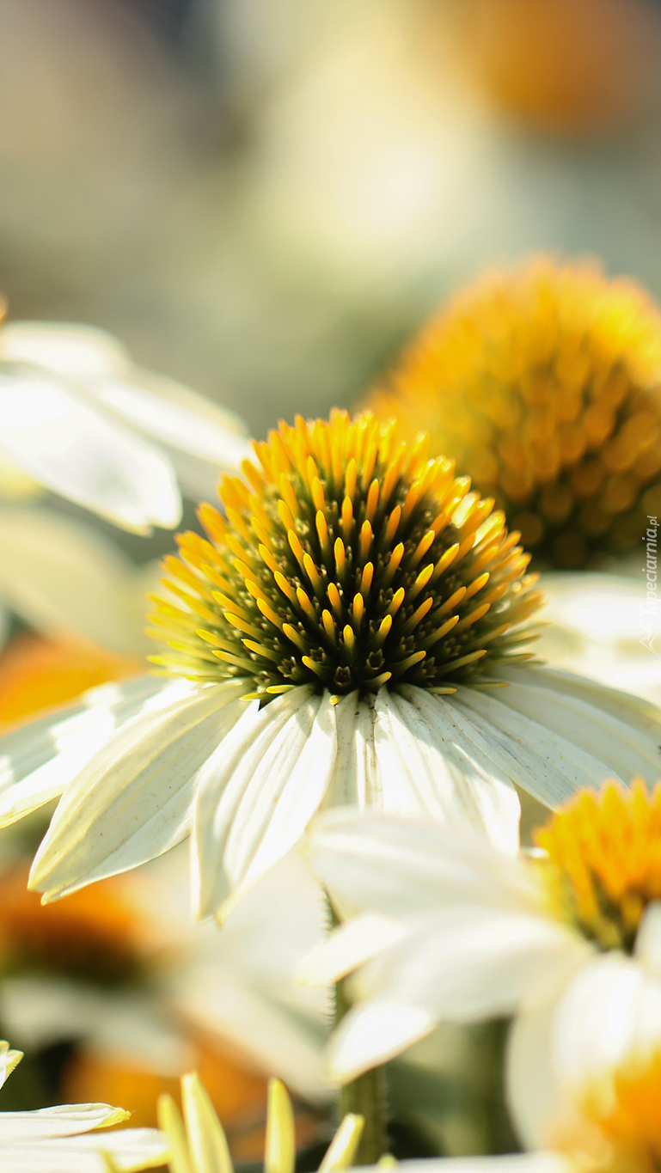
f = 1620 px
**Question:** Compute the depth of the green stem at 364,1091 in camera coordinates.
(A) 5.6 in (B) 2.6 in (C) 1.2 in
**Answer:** (A)

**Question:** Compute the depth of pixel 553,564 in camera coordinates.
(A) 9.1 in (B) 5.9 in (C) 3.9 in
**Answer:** (A)

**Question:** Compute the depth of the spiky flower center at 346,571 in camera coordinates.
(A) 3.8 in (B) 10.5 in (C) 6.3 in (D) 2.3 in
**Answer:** (C)

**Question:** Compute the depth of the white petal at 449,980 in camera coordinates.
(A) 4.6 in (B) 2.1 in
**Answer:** (A)

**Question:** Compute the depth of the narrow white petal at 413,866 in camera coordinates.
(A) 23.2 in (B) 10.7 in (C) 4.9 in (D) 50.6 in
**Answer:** (C)

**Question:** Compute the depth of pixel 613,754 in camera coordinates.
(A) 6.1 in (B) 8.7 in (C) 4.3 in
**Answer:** (A)

